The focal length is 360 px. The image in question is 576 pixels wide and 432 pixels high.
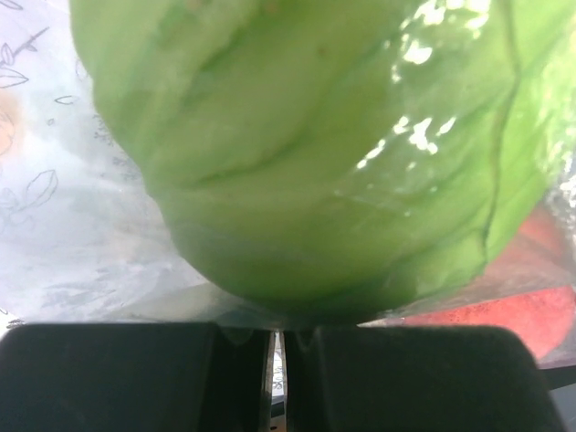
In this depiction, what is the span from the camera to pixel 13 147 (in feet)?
0.412

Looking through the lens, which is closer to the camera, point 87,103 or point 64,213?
point 87,103

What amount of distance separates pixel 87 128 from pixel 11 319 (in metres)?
0.118

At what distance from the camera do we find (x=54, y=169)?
5.22 inches

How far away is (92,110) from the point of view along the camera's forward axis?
0.122m

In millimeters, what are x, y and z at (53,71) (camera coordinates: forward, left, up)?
(113, 76, 47)

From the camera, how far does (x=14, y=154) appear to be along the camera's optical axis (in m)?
0.127

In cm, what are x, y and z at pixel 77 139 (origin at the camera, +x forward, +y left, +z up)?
(12.7, 7.6, 2.8)

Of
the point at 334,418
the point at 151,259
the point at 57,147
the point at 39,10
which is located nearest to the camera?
the point at 334,418

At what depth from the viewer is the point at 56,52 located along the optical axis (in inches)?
4.35

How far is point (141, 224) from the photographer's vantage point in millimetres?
152

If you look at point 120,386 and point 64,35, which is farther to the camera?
point 64,35

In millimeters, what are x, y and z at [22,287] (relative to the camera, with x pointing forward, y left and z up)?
(163, 125, -33)

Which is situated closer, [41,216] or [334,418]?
[334,418]

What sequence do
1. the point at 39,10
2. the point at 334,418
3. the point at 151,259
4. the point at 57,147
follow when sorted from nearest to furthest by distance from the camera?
the point at 334,418 < the point at 39,10 < the point at 57,147 < the point at 151,259

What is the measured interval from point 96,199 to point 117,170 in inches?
0.68

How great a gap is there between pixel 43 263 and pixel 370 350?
172 millimetres

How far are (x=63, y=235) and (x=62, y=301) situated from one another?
0.043 metres

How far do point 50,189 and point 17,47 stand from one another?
52mm

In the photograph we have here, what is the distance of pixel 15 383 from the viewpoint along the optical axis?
0.029 meters

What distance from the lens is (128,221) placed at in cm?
15.1

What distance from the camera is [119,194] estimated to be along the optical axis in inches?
5.61
